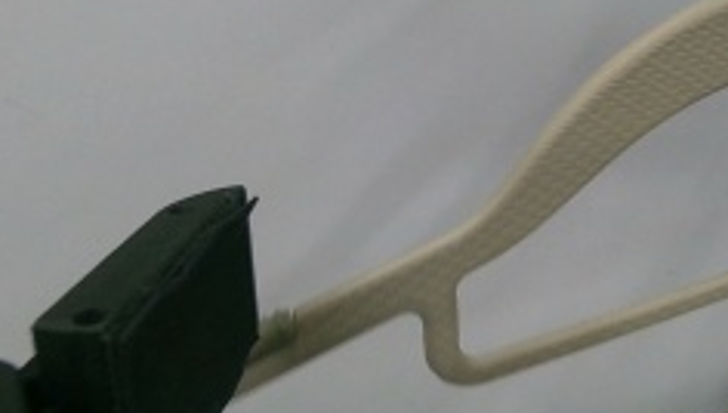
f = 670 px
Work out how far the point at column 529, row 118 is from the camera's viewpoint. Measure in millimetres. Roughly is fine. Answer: 284
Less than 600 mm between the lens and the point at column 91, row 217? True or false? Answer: True.
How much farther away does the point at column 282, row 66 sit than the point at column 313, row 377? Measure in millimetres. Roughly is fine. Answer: 95
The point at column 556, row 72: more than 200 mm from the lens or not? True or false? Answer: True.
